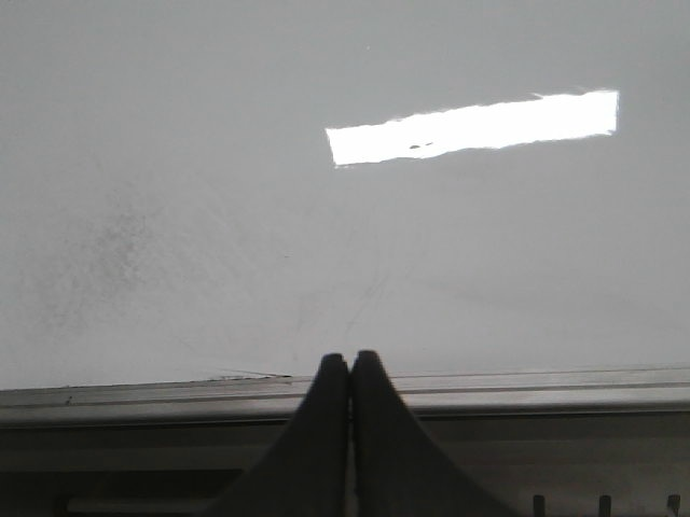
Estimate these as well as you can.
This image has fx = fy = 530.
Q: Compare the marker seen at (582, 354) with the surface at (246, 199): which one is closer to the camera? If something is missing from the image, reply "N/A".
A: N/A
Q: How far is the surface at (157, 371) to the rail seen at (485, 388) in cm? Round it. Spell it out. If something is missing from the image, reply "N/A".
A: eighteen centimetres
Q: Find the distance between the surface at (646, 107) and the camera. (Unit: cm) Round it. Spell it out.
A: twenty-nine centimetres
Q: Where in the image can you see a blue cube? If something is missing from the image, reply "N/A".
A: N/A
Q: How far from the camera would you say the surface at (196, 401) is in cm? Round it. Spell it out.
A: twenty-nine centimetres
